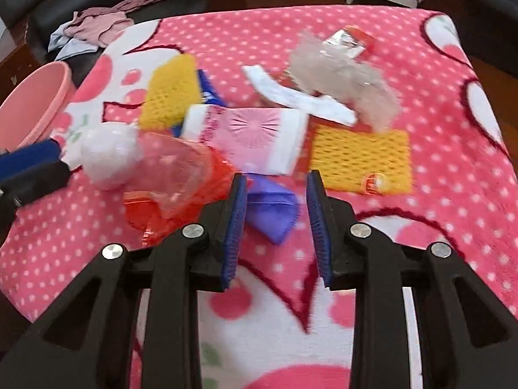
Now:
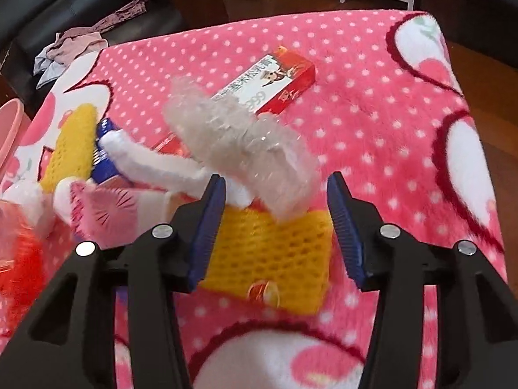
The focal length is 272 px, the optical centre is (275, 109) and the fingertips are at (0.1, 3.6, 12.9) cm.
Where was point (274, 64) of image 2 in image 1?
[348, 36]
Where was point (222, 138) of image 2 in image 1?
[342, 74]
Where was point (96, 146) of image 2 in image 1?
[201, 87]
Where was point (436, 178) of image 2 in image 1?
[464, 113]
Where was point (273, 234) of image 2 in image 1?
[374, 142]
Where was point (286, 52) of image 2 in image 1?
[354, 30]
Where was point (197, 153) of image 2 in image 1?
[319, 85]
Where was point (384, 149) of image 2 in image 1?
[428, 97]
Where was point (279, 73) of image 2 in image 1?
[353, 42]
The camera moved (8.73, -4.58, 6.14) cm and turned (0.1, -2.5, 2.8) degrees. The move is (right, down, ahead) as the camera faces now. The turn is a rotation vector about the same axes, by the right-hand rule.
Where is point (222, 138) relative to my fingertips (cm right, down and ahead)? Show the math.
Same point in image 1: (342, 74)
Lens distortion: small
With the camera's turn undone = (342, 74) rotated by (-0.1, 2.5, -2.8) degrees = (353, 71)
Disparity in x = 353 - 222 = 131 px
Pixels from centre = 353 - 275 = 78 px
Depth = (focal length * move right - pixels from centre * move ahead) / disparity = (272 * 8.73 - 78 * 6.14) / 131 = (2374.56 - 478.92) / 131 = 1895.64 / 131 = 14.5 cm
Right of the camera = (x - centre x) * depth / focal length = (222 - 275) * 14.5 / 272 = -2.8 cm
Down from the camera = (y - centre y) * depth / focal length = (138 - 109) * 14.5 / 272 = 1.5 cm
Offset = (right, down, depth) - fingertips = (-2.8, 1.5, 14.5) - (0.1, 3.6, 12.9) = (-2.9, -2.1, 1.6) cm
Between the fingers? no
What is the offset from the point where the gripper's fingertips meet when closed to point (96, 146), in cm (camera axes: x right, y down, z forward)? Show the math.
Same point in image 1: (201, 87)
Lens distortion: too large to triangulate
Depth: about 18.8 cm
Right of the camera: about -14.9 cm
Down from the camera: about 3.0 cm
Offset = (right, down, depth) - fingertips = (-14.9, 3.0, 18.8) - (0.1, 3.6, 12.9) = (-15.0, -0.6, 5.9) cm
Between the fingers? no
